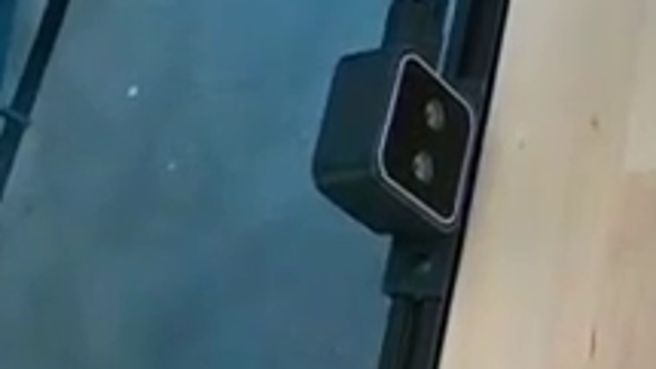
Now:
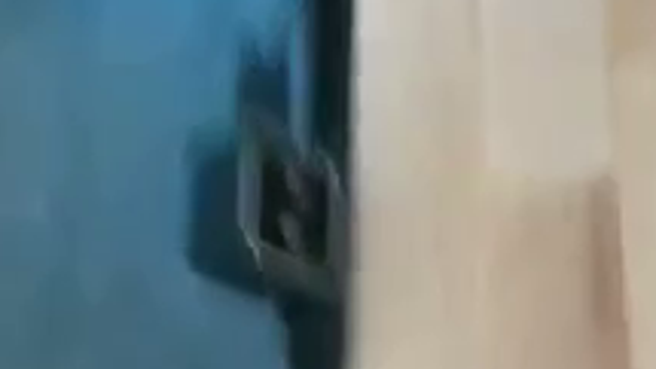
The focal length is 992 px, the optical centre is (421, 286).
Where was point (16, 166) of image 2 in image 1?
[122, 41]
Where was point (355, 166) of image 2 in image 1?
[491, 108]
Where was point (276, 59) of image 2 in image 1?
out of view
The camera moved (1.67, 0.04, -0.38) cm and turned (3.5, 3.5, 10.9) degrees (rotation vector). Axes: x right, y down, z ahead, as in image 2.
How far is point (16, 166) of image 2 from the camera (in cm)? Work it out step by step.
Match in image 1: (122, 41)
Lens distortion: small
With the camera's turn undone = (122, 41) rotated by (-3.5, -3.5, -10.9) degrees = (23, 166)
Shift in x = 23 − 16 = 7 px, too small to triangulate
Estimated depth ≈ 191.8 cm
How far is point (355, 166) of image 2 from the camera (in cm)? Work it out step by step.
Match in image 1: (491, 108)
Lens distortion: small
With the camera's turn undone = (491, 108) rotated by (-3.5, -3.5, -10.9) degrees = (401, 166)
Shift in x = 401 − 355 = 46 px
Pixels from centre = 401 − 421 = -20 px
Depth = (focal length × move right − pixels from centre × move ahead) / shift = (992 × 1.67 − (-20) × (-0.38)) / 46 = (1656.64 − 7.6) / 46 = 1649.04 / 46 = 35.8 cm
